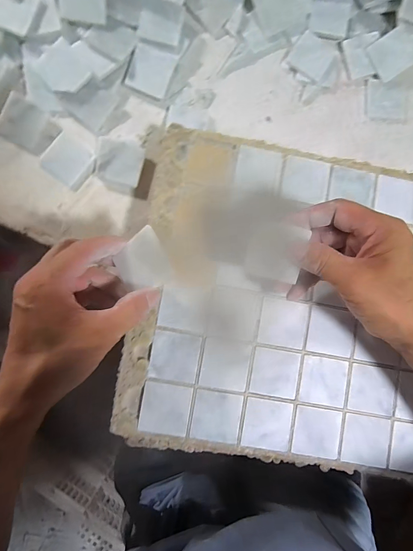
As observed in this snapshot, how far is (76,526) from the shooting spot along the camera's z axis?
0.711 m

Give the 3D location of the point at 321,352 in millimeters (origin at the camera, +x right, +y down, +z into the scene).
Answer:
(119, 81, 294)

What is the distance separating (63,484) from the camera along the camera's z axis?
0.676 meters

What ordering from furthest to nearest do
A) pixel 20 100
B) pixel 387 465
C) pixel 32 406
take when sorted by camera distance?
1. pixel 20 100
2. pixel 387 465
3. pixel 32 406

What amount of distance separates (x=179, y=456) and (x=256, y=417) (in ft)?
0.520

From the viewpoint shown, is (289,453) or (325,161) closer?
(289,453)

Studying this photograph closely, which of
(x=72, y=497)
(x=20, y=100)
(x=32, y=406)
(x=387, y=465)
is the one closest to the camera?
(x=32, y=406)

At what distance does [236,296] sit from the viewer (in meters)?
0.305

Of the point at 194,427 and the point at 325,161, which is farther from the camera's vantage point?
the point at 325,161

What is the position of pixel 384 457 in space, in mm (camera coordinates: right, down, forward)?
(179, 184, 271)

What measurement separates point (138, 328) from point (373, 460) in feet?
0.891

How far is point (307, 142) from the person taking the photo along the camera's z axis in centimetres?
38.8

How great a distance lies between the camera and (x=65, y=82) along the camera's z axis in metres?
0.369

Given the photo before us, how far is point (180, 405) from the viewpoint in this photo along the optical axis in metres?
0.285

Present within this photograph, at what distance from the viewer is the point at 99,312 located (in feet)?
0.719

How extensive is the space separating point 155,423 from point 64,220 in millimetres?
251

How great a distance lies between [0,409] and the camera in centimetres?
18.8

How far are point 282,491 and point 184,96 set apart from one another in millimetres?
492

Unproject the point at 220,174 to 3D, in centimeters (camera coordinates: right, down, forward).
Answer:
(1.6, -10.5, 33.0)

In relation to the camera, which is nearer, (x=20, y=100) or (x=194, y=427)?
(x=194, y=427)

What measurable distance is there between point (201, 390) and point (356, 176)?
278 millimetres

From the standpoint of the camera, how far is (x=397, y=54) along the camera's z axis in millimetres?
390

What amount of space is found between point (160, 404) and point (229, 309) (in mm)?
116
